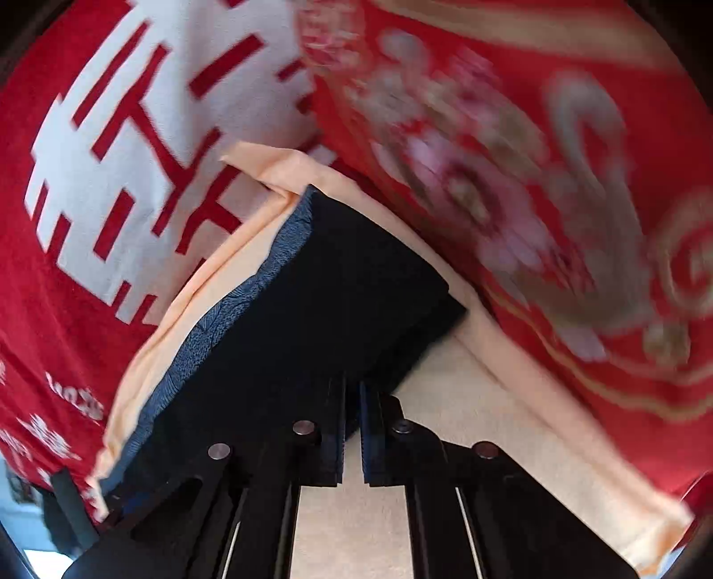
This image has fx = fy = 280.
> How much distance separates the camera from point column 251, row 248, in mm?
Roughly 239 millimeters from the viewpoint.
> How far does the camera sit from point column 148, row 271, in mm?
The camera is 208 millimeters from point column 148, row 271.
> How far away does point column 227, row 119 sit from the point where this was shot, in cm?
Looks like 16.2 centimeters.
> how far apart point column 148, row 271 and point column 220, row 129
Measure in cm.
It's about 14.6 centimeters.
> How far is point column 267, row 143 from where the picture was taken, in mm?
The camera is 198 millimeters from point column 267, row 143.
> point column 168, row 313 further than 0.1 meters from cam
yes
